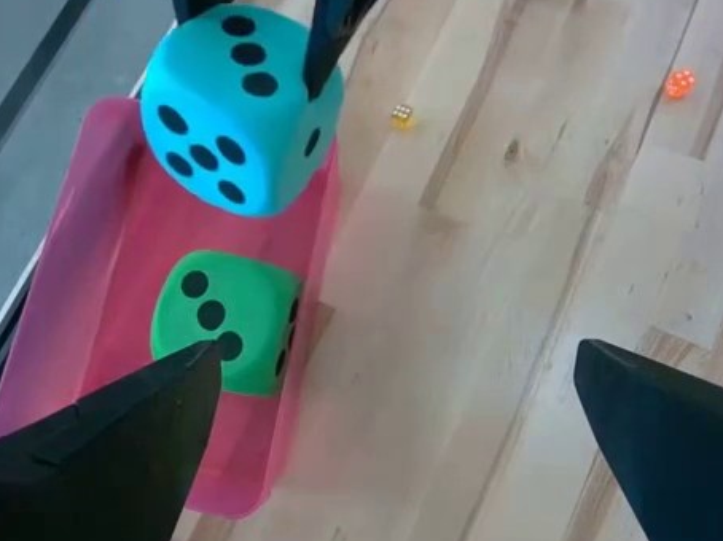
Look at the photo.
What's the distance to the teal die at 241,108 from the camera position? Measure in millimeters.
The teal die at 241,108 appears at a camera distance of 229 millimeters.
Along the gripper's pointing direction, would the green die at 226,319 lie beyond a 90 millimeters advance? Write 1 for yes and 0 for no.
1
how far ahead of the gripper tips is the tray at 82,280 along its axis
Measure in millimeters.
The remaining forward travel before the fingers are even with the tray at 82,280 is 264 millimeters.
